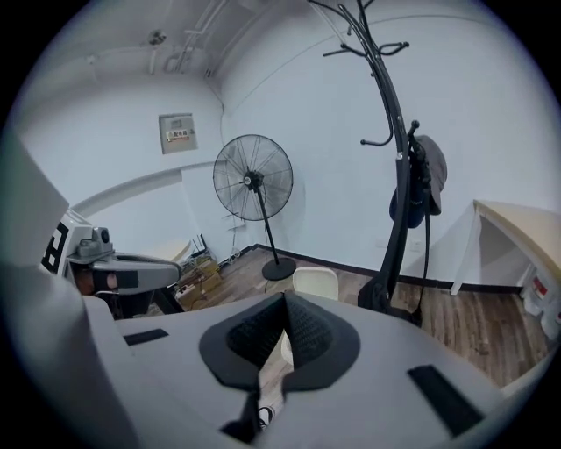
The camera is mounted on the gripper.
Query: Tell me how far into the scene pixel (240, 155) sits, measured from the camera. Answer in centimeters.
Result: 113.2
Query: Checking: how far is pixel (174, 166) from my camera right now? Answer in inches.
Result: 53.2
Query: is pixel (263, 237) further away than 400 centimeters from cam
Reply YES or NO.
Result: NO
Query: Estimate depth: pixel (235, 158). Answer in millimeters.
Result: 1133
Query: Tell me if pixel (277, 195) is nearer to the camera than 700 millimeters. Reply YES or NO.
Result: NO
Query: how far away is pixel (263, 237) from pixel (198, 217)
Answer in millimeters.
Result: 1021
